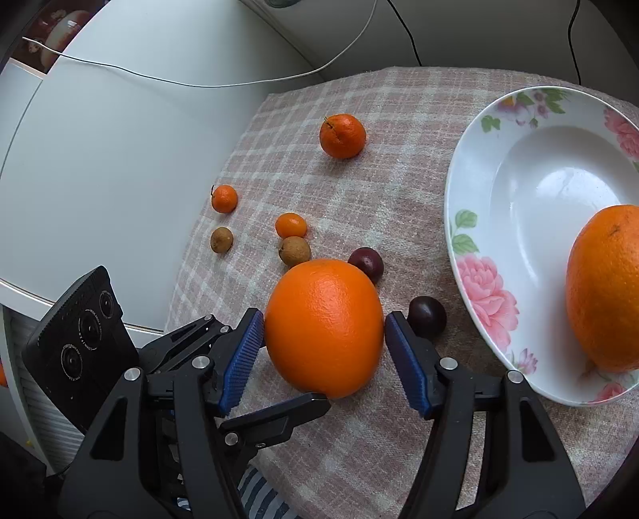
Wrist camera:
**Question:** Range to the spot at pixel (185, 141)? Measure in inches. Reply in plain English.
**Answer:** The spot at pixel (185, 141) sits 12.6 in from the camera.

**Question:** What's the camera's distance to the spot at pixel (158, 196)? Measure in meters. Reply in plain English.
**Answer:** Measured from the camera, the spot at pixel (158, 196) is 0.318 m away.

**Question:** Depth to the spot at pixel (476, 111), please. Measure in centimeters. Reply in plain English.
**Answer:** The distance between the lens and the spot at pixel (476, 111) is 14.3 cm.

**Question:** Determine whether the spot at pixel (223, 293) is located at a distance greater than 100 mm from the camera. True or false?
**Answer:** true

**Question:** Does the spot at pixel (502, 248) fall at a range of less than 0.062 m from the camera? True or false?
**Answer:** false

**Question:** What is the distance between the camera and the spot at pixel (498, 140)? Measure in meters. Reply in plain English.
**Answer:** The spot at pixel (498, 140) is at a depth of 0.106 m.

